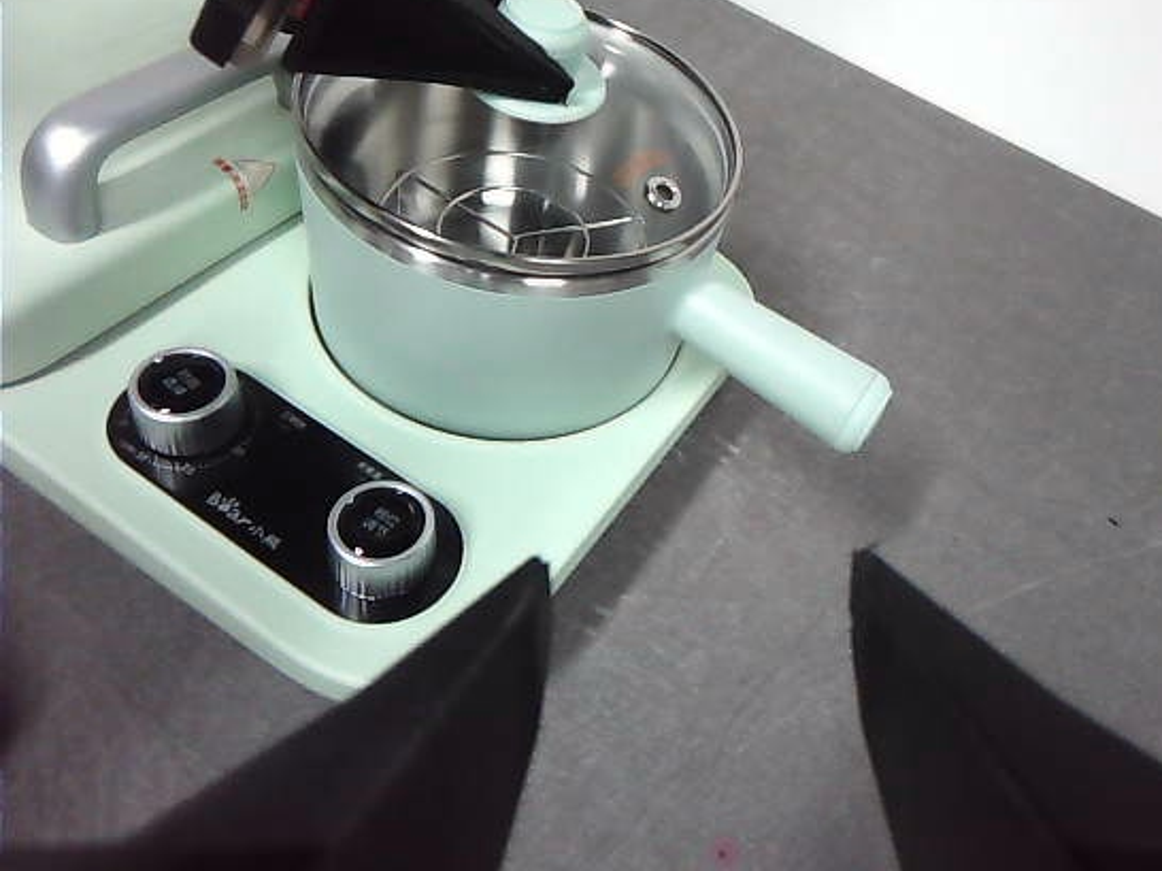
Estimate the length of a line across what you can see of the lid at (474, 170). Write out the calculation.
True size ≈ 14.5 cm
Endpoints: (337, 201), (726, 115)
Apparent size = √((726 - 337)² + (201 - 115)²) = 398 px
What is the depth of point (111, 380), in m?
0.34
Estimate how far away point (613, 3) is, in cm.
70.8
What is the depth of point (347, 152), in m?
0.35
